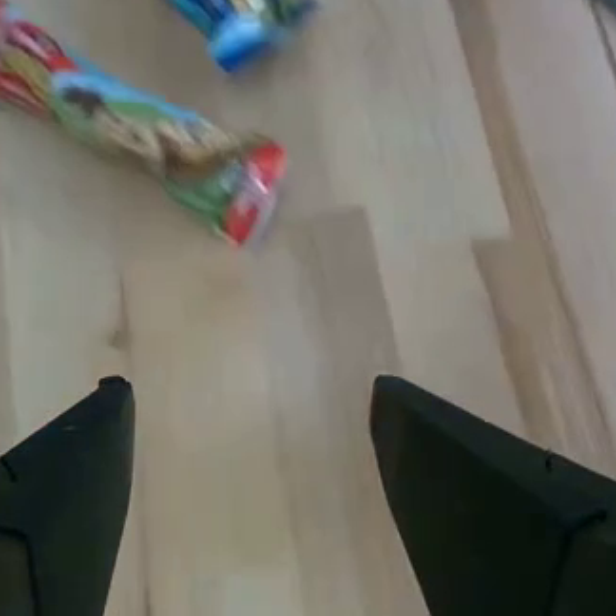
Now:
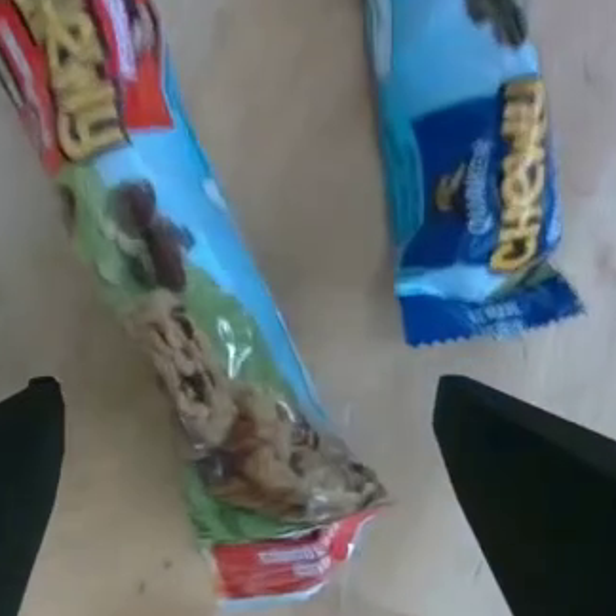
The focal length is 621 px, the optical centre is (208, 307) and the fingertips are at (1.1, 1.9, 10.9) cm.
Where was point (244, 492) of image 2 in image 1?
[192, 172]
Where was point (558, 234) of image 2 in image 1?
out of view
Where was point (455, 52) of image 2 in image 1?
out of view
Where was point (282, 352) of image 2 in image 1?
[167, 108]
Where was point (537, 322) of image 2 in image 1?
[291, 21]
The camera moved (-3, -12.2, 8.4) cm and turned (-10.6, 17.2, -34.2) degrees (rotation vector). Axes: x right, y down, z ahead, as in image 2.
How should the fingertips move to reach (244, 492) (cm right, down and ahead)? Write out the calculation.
In image 1: (192, 172)
Lens distortion: small
With the camera's turn undone = (192, 172) rotated by (10.6, -17.2, 34.2) degrees = (127, 3)
Disparity in y = 3 − 492 = -489 px
Pixels from centre = 3 − 307 = -304 px
Depth = (focal length × move down − pixels from centre × move ahead) / disparity = (621 × (-12.2) − (-304) × 8.4) / (-489) = (-7576.2 − (-2553.6)) / (-489) = -5022.6 / (-489) = 10.3 cm
Right of the camera = (x − centre x) × depth / focal length = (244 − 208) × 10.3 / 621 = 0.6 cm
Down from the camera = (y − centre y) × depth / focal length = (492 − 307) × 10.3 / 621 = 3.1 cm
From the fingertips = (right, down, depth) − fingertips = (0.6, 3.1, 10.3) − (1.1, 1.9, 10.9) = (-0.5, 1.2, -0.6) cm
Is that point where the fingertips would close? yes
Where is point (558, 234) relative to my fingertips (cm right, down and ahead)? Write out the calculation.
In image 1: out of view, so can't triangulate
Depth ≈ 11.3 cm
Right of the camera = (x − centre x) × depth / focal length = (558 − 208) × 11.3 / 621 = 6.4 cm
Down from the camera = (y − centre y) × depth / focal length = (234 − 307) × 11.3 / 621 = -1.3 cm
From the fingertips = (right, down, depth) − fingertips = (6.4, -1.3, 11.3) − (1.1, 1.9, 10.9) = (5.3, -3.2, 0.4) cm
Is that point where the fingertips would close? no
